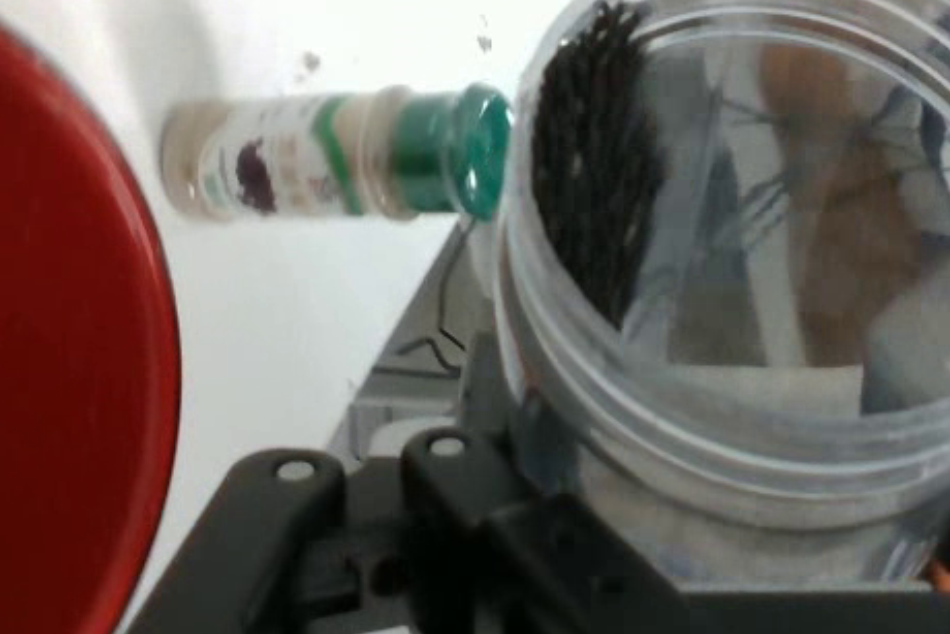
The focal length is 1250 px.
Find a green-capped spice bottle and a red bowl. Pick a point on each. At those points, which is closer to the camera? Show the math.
Green-capped spice bottle: at (393, 151), depth ≈ 33.5 cm
Red bowl: at (17, 205), depth ≈ 27.3 cm
Comparison: 27.3 < 33.5
Answer: red bowl
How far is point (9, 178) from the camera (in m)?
0.27
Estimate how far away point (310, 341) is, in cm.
43.4
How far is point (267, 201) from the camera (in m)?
0.36
